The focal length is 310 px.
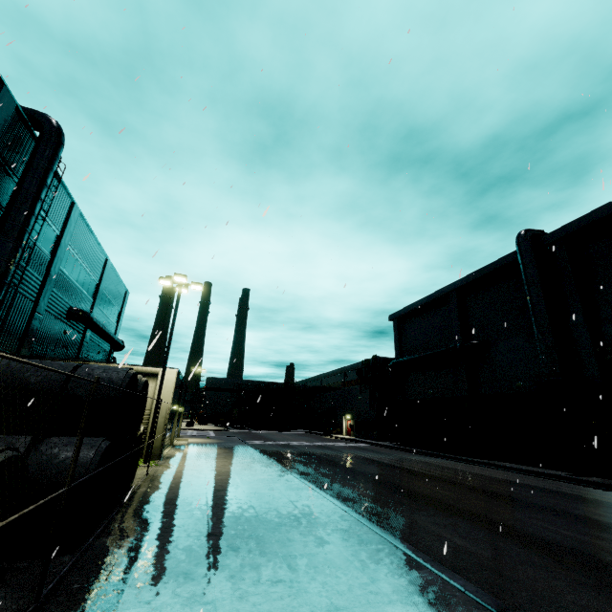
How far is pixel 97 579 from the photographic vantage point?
5004 millimetres

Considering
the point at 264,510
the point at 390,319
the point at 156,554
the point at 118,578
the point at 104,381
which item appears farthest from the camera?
the point at 390,319

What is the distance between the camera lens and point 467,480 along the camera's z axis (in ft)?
52.9

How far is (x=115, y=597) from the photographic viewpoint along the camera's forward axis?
460 centimetres

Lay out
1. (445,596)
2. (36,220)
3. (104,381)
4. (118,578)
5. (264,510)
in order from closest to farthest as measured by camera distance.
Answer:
(445,596), (118,578), (104,381), (264,510), (36,220)

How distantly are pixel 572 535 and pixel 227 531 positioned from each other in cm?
943

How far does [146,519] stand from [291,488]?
196 inches

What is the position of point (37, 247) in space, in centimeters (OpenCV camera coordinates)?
(-1490, -327, 1700)

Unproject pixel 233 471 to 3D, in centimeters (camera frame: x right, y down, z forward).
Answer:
(-329, 757, 1396)

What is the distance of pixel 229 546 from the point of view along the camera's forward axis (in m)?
6.09

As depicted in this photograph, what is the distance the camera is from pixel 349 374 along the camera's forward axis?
50406 mm

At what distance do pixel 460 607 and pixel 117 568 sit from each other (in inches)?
222

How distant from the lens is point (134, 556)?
592cm

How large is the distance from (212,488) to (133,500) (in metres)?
2.48

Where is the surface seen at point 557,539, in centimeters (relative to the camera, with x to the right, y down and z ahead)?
(664, 618, 809)

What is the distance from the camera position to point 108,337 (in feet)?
90.2

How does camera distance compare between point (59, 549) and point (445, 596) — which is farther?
point (59, 549)

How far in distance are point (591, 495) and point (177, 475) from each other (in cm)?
1825

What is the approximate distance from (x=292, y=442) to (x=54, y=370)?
3475 cm

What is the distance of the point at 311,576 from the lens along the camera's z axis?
16.7 feet

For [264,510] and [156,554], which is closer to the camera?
[156,554]

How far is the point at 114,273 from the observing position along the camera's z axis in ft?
97.6

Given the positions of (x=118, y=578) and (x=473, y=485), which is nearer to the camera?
(x=118, y=578)
